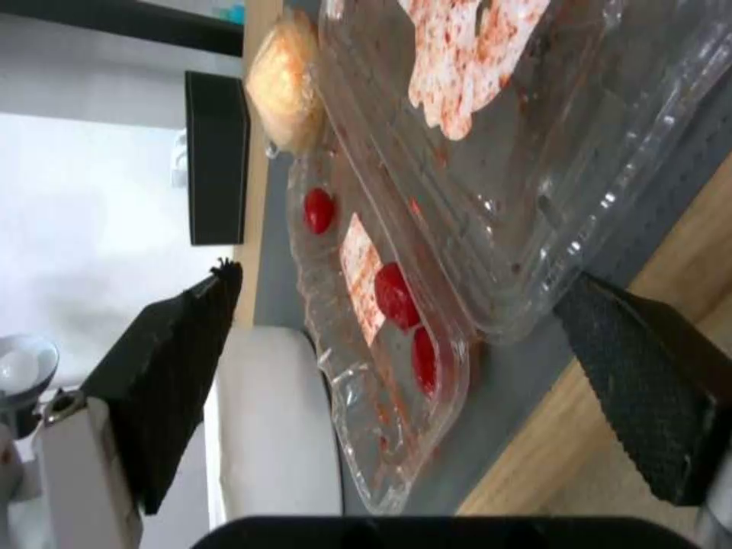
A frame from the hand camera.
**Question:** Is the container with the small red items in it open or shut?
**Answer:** The container is open.

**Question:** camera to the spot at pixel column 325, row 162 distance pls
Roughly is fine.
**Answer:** 30 cm.

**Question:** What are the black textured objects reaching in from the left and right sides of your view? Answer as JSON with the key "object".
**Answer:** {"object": "gripper fingers"}

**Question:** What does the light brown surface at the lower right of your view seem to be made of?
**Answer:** Wood

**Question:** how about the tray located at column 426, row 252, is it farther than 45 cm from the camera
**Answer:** No.

